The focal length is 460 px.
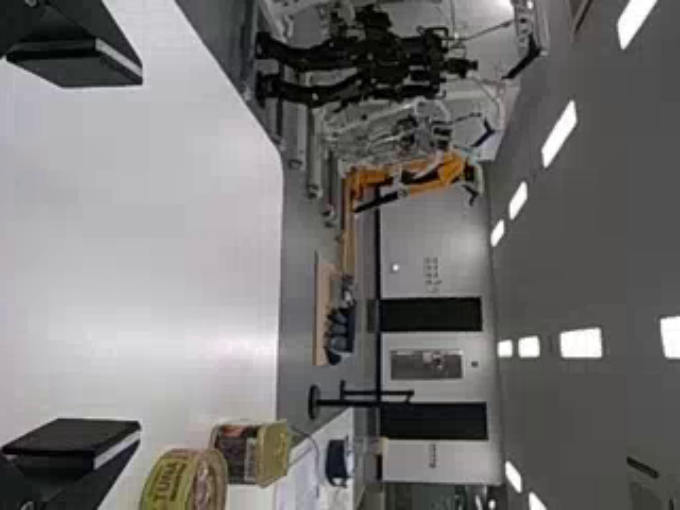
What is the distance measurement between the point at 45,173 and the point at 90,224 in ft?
0.135

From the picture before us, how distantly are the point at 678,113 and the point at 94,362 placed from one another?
3.708m

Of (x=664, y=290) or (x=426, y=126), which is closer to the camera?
(x=664, y=290)

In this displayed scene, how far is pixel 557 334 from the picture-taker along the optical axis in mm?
5782

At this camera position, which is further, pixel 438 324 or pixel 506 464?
pixel 438 324

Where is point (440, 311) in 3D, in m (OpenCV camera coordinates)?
(2.444, 1.361, 10.997)

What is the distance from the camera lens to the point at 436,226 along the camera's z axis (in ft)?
37.466

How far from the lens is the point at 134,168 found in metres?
0.339

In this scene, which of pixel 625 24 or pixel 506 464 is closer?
pixel 625 24

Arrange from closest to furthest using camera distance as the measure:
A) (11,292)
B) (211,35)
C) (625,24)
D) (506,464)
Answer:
(11,292)
(211,35)
(625,24)
(506,464)

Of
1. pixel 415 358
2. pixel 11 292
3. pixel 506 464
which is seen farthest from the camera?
pixel 415 358

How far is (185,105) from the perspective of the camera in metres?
0.419

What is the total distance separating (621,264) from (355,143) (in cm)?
261.8

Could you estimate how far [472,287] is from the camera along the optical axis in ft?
35.822

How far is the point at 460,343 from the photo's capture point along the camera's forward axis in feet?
35.224

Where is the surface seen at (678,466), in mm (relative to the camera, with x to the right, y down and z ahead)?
(2305, 1442, 2984)

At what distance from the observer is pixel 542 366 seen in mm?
6585

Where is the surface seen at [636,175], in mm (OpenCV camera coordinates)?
(2382, -641, 3548)

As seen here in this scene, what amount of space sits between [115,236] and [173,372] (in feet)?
0.399

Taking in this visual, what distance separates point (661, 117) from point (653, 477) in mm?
2676

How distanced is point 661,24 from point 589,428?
150.07 inches

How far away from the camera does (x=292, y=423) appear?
3859mm

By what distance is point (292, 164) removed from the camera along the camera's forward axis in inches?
147.92
